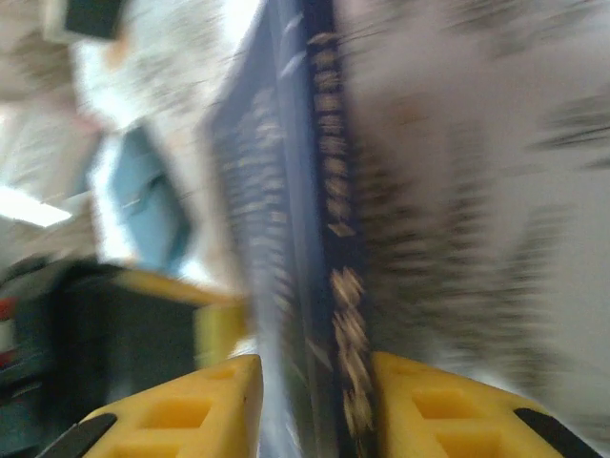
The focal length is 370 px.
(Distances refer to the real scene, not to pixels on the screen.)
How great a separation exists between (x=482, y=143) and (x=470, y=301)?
0.041 metres

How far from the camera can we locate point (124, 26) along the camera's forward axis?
0.870ft

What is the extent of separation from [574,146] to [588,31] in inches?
0.84

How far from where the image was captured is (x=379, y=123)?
11.1cm

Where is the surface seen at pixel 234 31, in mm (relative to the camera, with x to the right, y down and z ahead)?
(-32, -85, 161)

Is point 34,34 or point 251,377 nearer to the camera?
point 251,377

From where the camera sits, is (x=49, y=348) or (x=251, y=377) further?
(x=49, y=348)

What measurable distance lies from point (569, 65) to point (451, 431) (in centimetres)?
7.2

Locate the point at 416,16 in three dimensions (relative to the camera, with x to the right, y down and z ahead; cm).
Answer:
(2.8, -5.5, 9.5)

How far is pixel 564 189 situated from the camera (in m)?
0.077

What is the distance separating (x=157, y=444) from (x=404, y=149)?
3.53 inches

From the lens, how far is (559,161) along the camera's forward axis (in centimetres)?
7.7

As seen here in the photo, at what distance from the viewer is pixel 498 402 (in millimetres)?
65

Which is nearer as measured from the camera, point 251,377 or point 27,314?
point 251,377

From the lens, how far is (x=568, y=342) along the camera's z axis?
0.082 m

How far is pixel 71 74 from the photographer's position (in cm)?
46.5

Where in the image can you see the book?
(324,191)

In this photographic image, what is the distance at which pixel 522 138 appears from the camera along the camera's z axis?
0.082 metres
